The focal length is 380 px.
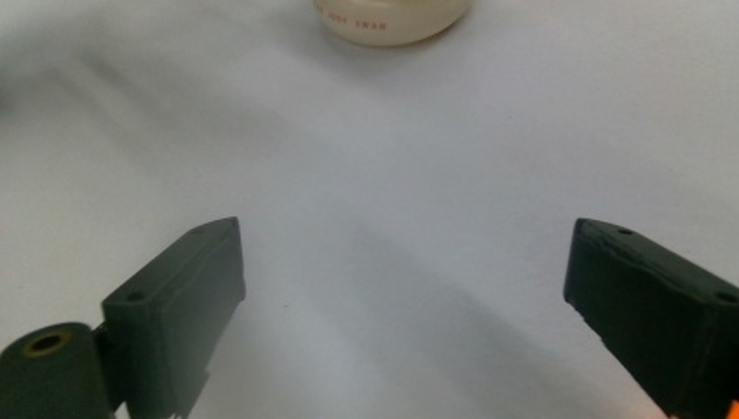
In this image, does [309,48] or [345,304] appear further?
[309,48]

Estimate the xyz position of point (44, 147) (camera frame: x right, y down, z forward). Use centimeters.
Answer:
(-19.5, -3.7, 22.6)

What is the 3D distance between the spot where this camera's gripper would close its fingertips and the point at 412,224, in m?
0.052

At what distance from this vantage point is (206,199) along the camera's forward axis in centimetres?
18.7

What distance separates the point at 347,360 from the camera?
138 mm

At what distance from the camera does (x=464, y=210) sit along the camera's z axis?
163 mm

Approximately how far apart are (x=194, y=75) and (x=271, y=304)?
16.8 cm

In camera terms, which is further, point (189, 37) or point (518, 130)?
point (189, 37)

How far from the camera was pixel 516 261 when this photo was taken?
14.8 centimetres

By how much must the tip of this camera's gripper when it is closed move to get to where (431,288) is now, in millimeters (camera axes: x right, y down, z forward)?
(15, 25, 35)

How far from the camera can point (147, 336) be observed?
0.060 meters

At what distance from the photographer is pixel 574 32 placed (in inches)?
8.31

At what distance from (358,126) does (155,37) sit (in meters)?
0.186

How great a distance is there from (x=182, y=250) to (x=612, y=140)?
179 millimetres

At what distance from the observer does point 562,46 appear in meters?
0.207

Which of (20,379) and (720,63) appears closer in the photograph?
(20,379)

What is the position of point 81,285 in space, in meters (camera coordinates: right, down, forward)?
(-0.131, 0.035, 0.171)

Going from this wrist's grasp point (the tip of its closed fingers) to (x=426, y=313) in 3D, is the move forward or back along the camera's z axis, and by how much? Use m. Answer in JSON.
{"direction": "forward", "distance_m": 0.031}

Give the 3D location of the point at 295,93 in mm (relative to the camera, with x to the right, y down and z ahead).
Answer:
(-42, -67, 218)

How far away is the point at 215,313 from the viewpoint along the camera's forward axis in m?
0.082

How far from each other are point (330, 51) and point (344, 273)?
14.6 cm

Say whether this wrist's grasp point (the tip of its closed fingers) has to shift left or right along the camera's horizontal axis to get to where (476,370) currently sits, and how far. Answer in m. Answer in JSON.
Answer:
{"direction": "right", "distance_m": 0.028}

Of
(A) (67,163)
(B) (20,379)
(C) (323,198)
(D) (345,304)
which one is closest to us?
(B) (20,379)

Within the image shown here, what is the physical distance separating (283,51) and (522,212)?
0.176m

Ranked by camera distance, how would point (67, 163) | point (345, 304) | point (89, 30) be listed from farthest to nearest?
point (89, 30)
point (67, 163)
point (345, 304)

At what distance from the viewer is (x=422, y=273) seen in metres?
0.151

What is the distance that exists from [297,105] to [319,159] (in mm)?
43
